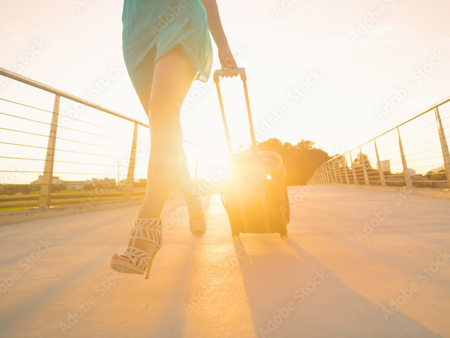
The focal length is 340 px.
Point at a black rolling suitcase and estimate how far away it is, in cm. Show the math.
Location: (254, 182)
Opposite edges: (228, 71), (264, 232)
Size in pixels = sqrt((264 - 228)^2 + (232 - 71)^2) = 165 px
Physical size: about 88.5 cm
Distance = focal length * physical size / size in pixels = 340 * 88.5 / 165 = 182.4 cm
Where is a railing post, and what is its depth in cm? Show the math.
Location: (50, 159)
Opposite edges: (44, 207), (57, 94)
Size in pixels = sqrt((57 - 44)^2 + (207 - 94)^2) = 114 px
Physical size: about 105.2 cm
Distance = focal length * physical size / size in pixels = 340 * 105.2 / 114 = 313.8 cm
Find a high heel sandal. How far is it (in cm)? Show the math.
Location: (138, 253)
Opposite edges: (126, 272), (157, 218)
Size in pixels = sqrt((157 - 126)^2 + (272 - 218)^2) = 62 px
Physical size: about 22.5 cm
Distance = focal length * physical size / size in pixels = 340 * 22.5 / 62 = 123.4 cm
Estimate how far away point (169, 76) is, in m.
1.381
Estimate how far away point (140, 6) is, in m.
1.494
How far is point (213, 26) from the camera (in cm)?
162.6
